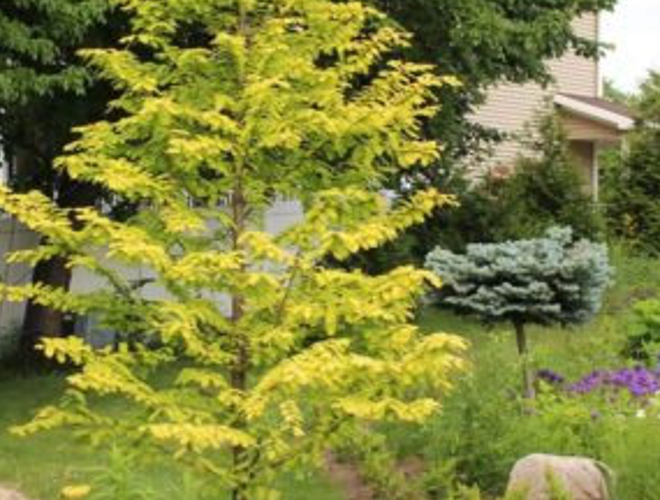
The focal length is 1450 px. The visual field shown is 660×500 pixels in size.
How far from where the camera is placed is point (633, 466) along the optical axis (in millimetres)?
8446

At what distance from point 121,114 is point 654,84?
1381 inches

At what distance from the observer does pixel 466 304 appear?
1017cm

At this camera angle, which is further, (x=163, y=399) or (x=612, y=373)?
(x=612, y=373)

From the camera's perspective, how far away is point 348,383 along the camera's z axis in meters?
6.04

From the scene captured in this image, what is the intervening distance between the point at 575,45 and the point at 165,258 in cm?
1178

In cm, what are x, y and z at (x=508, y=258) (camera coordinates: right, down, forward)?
(123, 5, 1006)

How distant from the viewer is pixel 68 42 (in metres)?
12.3

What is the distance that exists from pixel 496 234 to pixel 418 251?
1124 mm

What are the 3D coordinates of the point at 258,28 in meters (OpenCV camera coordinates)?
(-0.33, -1.01, 6.60)

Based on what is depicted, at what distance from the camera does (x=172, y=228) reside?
239 inches

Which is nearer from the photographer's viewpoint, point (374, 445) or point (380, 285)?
point (380, 285)

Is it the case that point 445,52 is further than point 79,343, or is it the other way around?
point 445,52

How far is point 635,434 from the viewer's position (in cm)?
881

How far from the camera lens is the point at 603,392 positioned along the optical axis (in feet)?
33.3

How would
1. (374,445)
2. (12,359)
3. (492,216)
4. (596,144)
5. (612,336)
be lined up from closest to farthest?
(374,445)
(612,336)
(12,359)
(492,216)
(596,144)

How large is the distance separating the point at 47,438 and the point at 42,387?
9.75ft

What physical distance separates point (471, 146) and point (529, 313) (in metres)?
10.9

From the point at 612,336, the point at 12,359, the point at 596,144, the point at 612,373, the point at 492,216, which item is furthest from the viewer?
the point at 596,144

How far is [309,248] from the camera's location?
245 inches

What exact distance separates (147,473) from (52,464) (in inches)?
35.7

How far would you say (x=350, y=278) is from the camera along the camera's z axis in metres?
6.16

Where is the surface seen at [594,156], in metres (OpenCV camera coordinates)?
(5.63, -2.01, 31.18)
